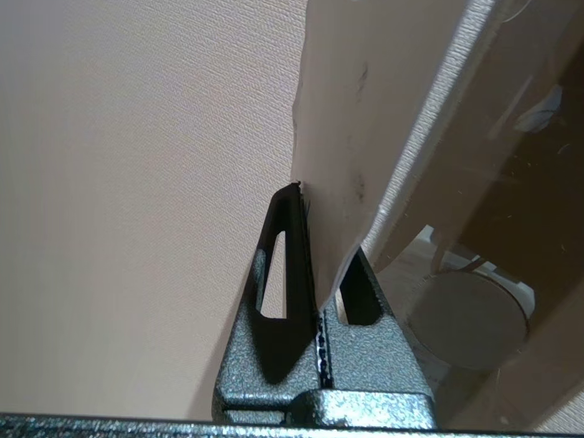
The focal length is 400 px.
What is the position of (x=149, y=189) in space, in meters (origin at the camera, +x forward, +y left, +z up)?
(0.223, 0.082, 0.017)

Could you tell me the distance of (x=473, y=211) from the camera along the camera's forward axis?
0.394 ft

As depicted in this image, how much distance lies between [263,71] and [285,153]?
1.30 inches

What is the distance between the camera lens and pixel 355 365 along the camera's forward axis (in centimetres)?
7.6

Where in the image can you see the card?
(336, 118)

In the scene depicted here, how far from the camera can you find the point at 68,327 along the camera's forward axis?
355 mm

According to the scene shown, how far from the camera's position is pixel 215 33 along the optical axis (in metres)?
0.164

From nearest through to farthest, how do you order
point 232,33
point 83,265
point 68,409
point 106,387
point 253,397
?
1. point 253,397
2. point 232,33
3. point 83,265
4. point 106,387
5. point 68,409

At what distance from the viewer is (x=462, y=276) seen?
0.418ft

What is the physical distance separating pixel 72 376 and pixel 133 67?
333 millimetres

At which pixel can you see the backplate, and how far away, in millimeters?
[550, 182], 108 millimeters

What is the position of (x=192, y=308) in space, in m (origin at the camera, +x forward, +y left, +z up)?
(0.233, 0.059, -0.052)

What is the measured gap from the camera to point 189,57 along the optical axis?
175 mm

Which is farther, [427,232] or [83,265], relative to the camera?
[83,265]

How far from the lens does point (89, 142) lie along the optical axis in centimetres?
24.2

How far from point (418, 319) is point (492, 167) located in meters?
0.057

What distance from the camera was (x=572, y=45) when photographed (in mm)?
97

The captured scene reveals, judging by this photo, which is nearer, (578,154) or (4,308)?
(578,154)

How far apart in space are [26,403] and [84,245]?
1.303ft
